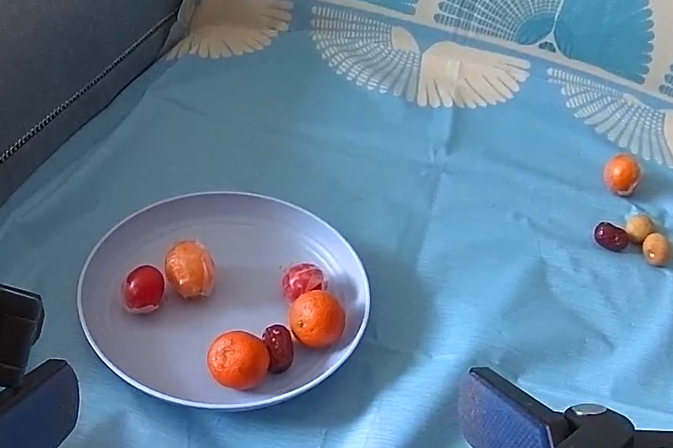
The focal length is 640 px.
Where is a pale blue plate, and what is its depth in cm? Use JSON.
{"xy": [242, 231], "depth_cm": 49.1}
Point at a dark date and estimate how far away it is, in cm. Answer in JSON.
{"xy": [608, 237], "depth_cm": 49.0}
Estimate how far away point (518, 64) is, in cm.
70.8
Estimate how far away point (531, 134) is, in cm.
61.9
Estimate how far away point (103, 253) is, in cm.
44.8
